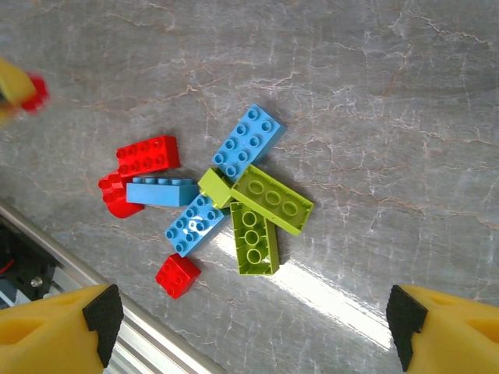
Q: For the shortest reach from an image edge to the blue brick at pixel [148, 191], should the arm enter from the left or right edge?
A: left
Q: If the blue brick at pixel [148, 191] and the light blue lego at pixel [257, 132] were both pushed rightward across the camera's view, which of the light blue lego at pixel [257, 132] or the blue brick at pixel [148, 191] would be in the lead?
A: the light blue lego
